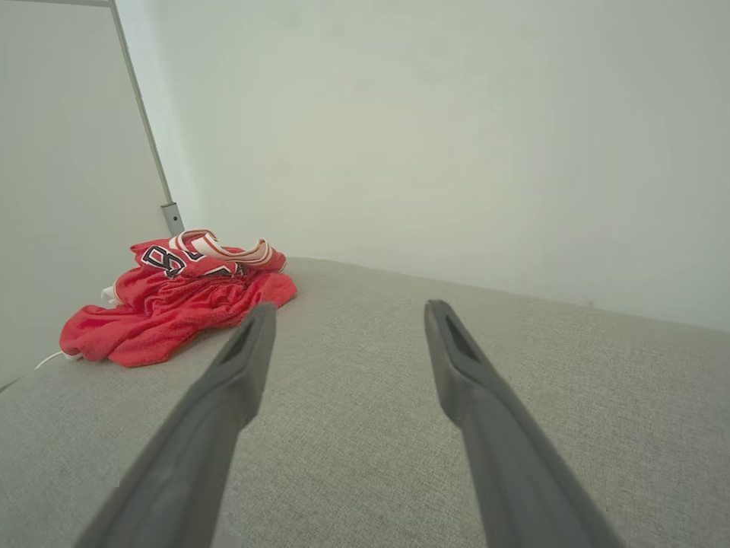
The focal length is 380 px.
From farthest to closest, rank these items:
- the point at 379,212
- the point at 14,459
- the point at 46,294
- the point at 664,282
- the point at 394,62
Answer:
the point at 46,294, the point at 379,212, the point at 394,62, the point at 664,282, the point at 14,459

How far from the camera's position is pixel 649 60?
17.70 inches

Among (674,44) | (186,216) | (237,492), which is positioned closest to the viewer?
(237,492)

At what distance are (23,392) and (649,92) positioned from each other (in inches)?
31.29

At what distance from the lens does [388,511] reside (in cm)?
19.8

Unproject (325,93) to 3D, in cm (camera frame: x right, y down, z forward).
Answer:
(-7.8, -35.3, 75.7)

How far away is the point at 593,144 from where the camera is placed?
0.511 m

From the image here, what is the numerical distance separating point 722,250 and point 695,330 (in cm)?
22.1

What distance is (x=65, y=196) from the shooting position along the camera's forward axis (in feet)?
3.015

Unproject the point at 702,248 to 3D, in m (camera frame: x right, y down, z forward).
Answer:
(0.435, -0.033, 0.469)

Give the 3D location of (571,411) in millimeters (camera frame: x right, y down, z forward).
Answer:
(140, 93, 244)

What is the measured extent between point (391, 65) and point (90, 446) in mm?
672

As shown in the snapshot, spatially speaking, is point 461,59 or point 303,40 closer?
point 461,59

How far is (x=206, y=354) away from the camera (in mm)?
368

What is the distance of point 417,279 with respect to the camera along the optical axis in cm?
47.6

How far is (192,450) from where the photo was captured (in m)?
0.064

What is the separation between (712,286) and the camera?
0.474 meters

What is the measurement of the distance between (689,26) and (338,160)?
1.844ft

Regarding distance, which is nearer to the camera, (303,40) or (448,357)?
(448,357)

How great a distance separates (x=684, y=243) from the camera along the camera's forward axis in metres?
0.480

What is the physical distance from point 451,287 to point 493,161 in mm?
264

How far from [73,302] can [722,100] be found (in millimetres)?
1315

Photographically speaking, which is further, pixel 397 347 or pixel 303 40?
pixel 303 40
